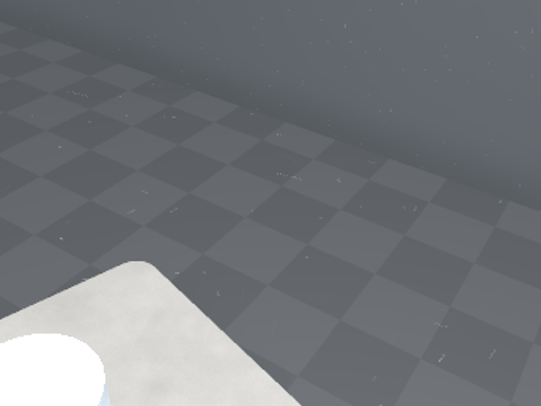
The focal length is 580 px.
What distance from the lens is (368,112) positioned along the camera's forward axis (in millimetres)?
550

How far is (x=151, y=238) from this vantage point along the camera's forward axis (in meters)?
0.412

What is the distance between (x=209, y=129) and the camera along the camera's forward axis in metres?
0.548

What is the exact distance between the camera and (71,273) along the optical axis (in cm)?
37.6

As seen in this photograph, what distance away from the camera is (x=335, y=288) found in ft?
1.253

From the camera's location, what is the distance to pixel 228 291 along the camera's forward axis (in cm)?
37.2

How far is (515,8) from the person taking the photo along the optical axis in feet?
1.471

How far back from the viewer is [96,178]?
18.47 inches
